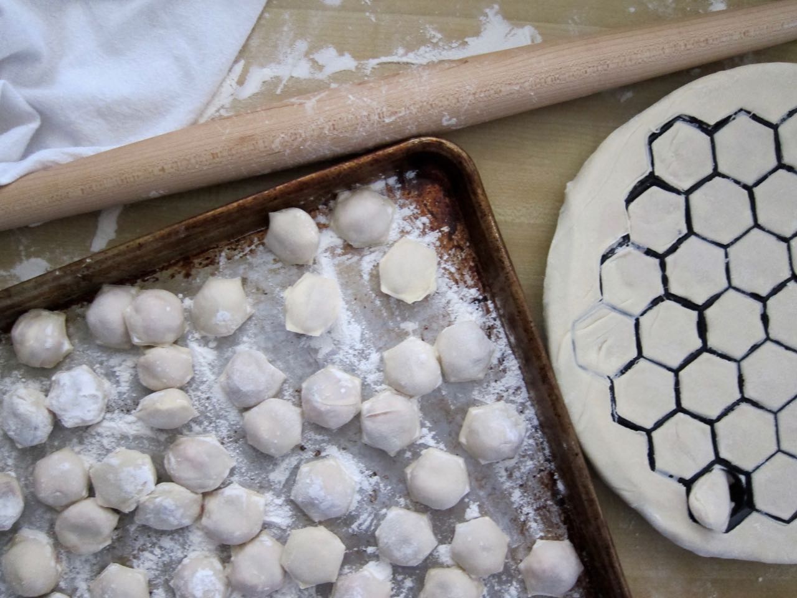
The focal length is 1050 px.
Determine whether the raw dumpling at pixel column 198, row 463 is located at a distance greater than 90 cm from the camera.
Answer: no
Checking: how far is the spot at pixel column 612, row 12 from my camera right now in centimetres? Digits only.
Answer: 56
The hexagon cut shape at pixel column 745, row 149: less than 41 cm from camera?
Answer: no
What distance separates the pelmeni dumpling at pixel column 249, row 379 from the camera in centimetres? Digits only.
Answer: 52
Please estimate how far the raw dumpling at pixel column 198, row 463 lies from the pelmeni dumpling at pixel column 249, row 379. Measure in centimetres. Digits only.
Answer: 5
